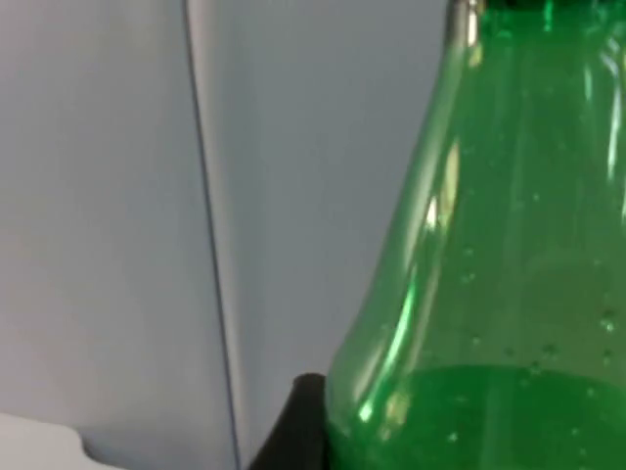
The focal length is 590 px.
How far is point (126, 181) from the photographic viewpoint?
13.33 inches

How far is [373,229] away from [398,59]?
78 mm

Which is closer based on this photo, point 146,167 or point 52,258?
point 146,167

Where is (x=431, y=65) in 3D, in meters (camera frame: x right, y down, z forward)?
(0.050, -0.078, 0.251)

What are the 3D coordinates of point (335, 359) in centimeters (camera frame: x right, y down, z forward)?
(1.2, 5.6, 30.7)

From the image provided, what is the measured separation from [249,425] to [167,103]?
0.618 ft

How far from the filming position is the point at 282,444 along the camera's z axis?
86 millimetres

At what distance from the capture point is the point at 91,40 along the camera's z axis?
0.321 metres

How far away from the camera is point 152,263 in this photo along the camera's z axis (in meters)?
0.348

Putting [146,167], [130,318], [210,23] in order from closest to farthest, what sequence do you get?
[210,23] → [146,167] → [130,318]

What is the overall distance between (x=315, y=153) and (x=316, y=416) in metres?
0.205

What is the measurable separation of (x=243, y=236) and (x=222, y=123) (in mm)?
59

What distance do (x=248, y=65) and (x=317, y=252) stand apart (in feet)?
0.317

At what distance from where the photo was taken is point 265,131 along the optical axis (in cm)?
29.4

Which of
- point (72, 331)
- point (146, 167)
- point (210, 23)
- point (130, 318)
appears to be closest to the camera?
point (210, 23)

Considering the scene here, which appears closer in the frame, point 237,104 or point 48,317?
point 237,104

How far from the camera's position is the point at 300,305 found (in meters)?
0.315

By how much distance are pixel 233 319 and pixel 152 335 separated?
62mm

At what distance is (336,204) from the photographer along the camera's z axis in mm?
289

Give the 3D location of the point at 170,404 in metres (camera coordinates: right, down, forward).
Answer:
(-0.088, 0.095, 0.374)

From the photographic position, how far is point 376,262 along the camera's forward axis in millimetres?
289

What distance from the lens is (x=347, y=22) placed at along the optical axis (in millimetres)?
262

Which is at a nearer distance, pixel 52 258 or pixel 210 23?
pixel 210 23
